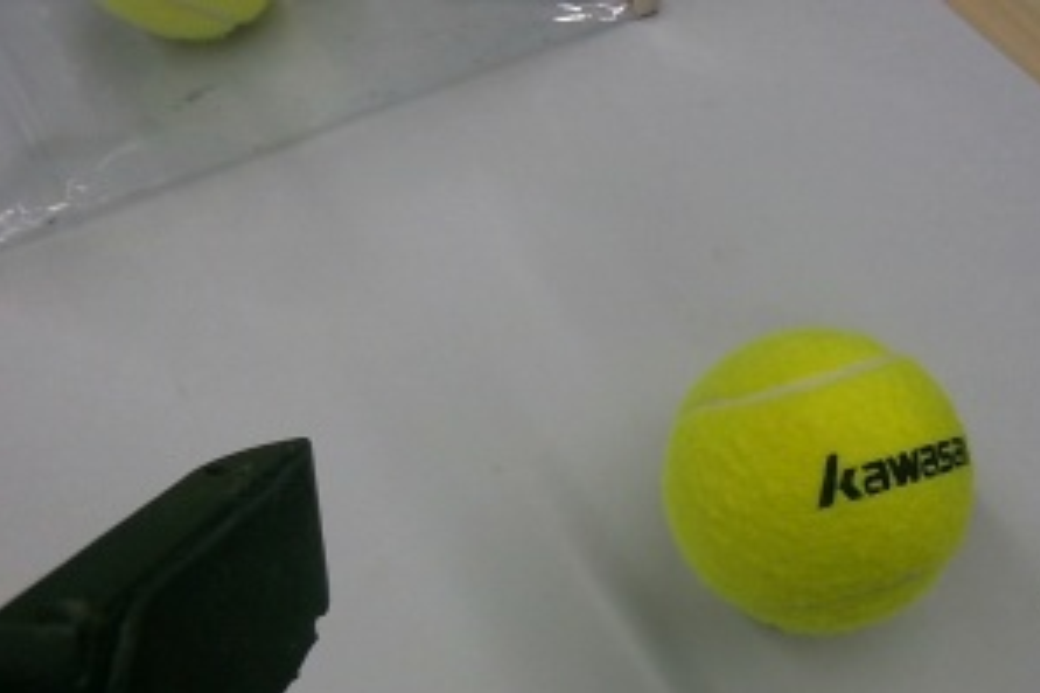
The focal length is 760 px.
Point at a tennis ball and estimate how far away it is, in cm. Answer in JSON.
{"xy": [821, 456], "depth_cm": 13.9}
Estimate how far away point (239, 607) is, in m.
0.07
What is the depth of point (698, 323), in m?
0.22
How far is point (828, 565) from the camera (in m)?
0.14
